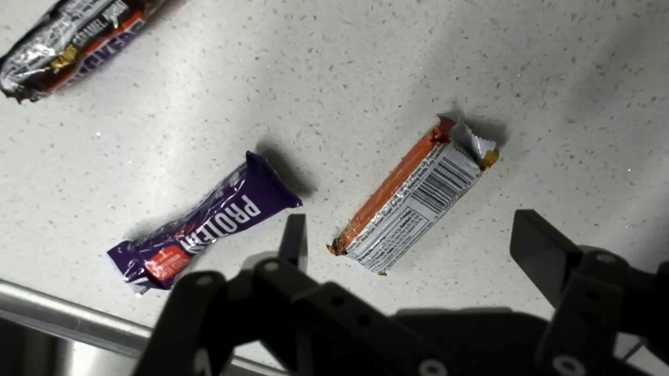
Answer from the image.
[request] Look at the purple wrapped bar seen at [209, 225]: is the orange-and-silver wrapped bar seen at [413, 198] to its left or its right in the photo?
[reply] right
[request] which way should the dark brown wrapped bar seen at [78, 47] move sideways to be horizontally centered in the image? one word please.
[reply] right
[request] Compared with 1 inch, is the orange-and-silver wrapped bar seen at [413, 198] narrower?
[reply] no
[request] which way does the dark brown wrapped bar seen at [78, 47] move in the image to get to the orange-and-silver wrapped bar seen at [413, 198], up or down?
[reply] down
[request] What vertical direction in the picture is the purple wrapped bar seen at [209, 225] from the dark brown wrapped bar seen at [78, 47], up or down?
[reply] down
